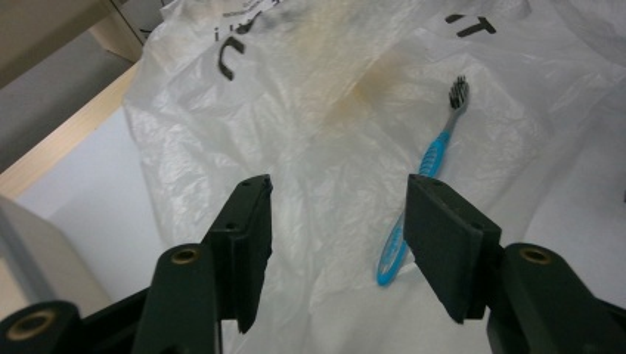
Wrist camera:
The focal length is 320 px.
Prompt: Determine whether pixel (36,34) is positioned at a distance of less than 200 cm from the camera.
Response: yes

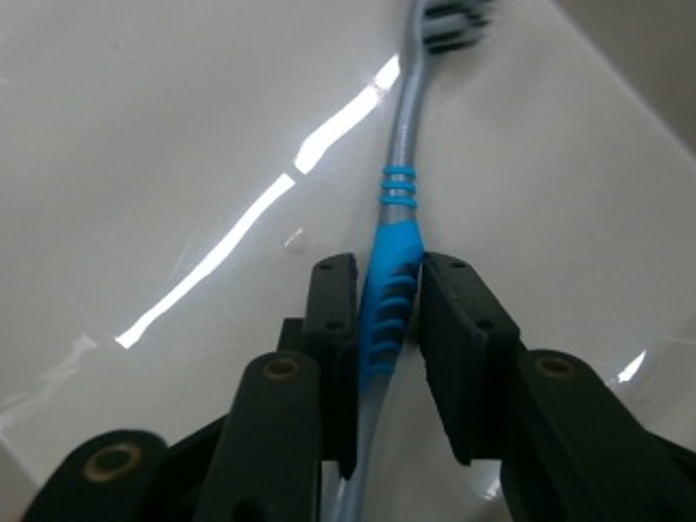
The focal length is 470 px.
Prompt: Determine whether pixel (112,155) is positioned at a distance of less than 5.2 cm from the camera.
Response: no

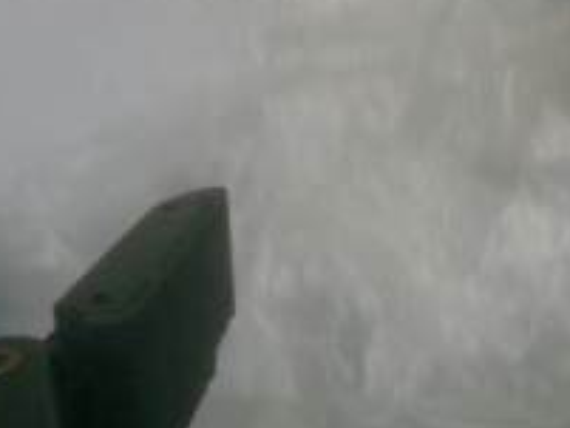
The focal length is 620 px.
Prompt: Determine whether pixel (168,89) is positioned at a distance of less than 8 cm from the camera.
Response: no

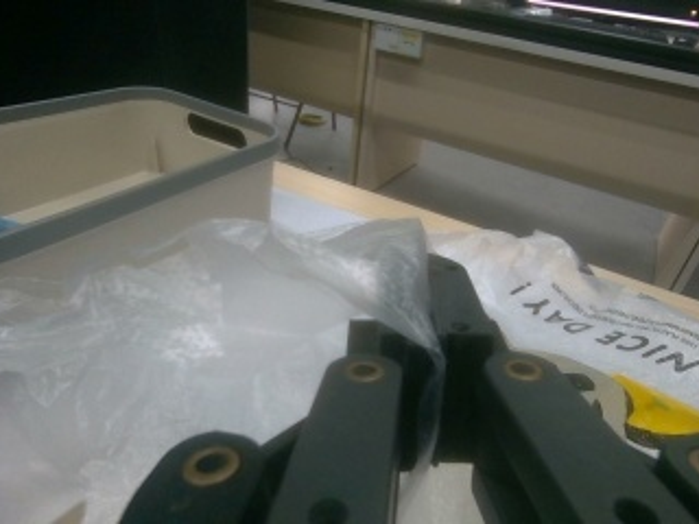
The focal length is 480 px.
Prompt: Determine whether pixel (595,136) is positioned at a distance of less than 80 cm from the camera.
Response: no

